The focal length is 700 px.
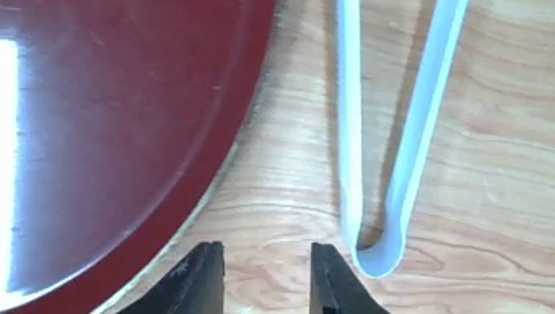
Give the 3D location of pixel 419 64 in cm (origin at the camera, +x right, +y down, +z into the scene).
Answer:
(5.0, -3.3, 24.8)

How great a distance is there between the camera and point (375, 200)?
0.846ft

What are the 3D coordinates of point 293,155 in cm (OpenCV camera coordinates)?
(0.6, 0.0, 25.2)

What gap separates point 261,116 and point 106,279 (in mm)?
79

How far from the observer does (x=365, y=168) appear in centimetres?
25.5

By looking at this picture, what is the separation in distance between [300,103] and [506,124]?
0.077 metres

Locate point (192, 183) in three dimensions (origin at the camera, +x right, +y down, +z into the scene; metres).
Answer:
(-0.029, 0.009, 0.244)

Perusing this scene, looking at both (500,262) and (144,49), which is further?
(500,262)

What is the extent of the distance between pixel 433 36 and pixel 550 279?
10.8 cm

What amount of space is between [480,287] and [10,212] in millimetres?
176

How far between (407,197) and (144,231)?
9.3 centimetres

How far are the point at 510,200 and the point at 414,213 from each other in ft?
0.121

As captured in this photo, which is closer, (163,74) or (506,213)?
(163,74)

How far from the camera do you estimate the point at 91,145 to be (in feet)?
0.802

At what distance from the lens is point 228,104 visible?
0.241 meters

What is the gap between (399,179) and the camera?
0.251 m

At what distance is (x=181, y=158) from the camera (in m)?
0.247

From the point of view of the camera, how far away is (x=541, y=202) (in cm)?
26.2

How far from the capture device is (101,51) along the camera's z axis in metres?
0.238

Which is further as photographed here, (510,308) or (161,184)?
(510,308)

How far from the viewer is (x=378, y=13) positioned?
0.244m
